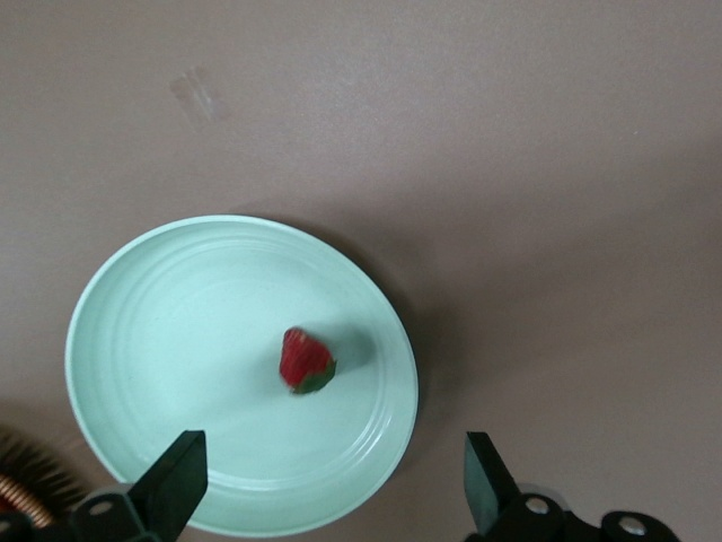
i need the depth for the plate at column 123, row 295
Tell me briefly.
Answer:
Roughly 246 mm from the viewpoint.
Which is the more distant of the point at column 362, row 63 and the point at column 345, row 395? Tell me briefly.
Answer:
It would be the point at column 345, row 395.
How much distance lies between the plate at column 123, row 295 and the point at column 640, row 373, point to point? Tell me briefly.
Answer:
They're about 305 mm apart.
